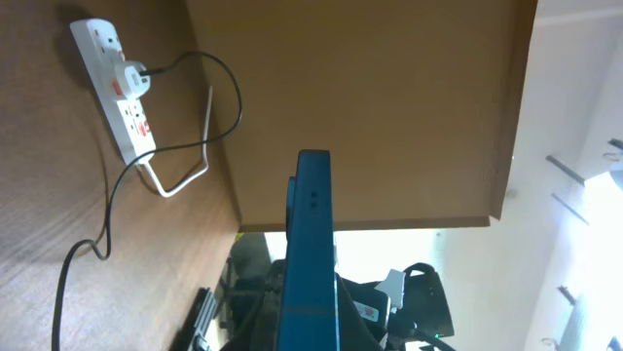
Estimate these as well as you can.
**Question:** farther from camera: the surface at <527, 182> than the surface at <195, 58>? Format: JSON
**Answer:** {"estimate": true}

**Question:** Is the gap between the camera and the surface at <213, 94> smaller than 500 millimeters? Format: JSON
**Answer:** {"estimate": false}

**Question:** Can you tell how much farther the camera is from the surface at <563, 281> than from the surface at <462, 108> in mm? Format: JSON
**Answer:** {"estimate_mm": 1599}

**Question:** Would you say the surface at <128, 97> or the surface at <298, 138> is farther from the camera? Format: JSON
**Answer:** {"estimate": "surface at <298, 138>"}

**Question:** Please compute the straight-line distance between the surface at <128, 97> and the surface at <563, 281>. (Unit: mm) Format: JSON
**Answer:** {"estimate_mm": 3082}

